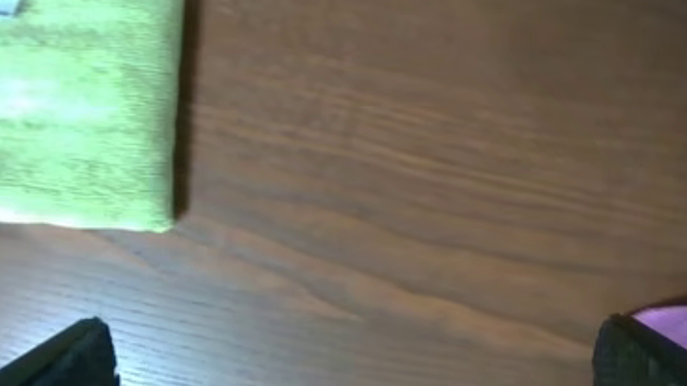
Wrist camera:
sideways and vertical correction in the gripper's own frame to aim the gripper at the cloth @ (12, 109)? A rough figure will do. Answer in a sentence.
Move 16 centimeters to the left and 4 centimeters down.
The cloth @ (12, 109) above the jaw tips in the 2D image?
Yes.
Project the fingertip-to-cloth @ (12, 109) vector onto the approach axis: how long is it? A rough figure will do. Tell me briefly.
Roughly 20 centimeters.
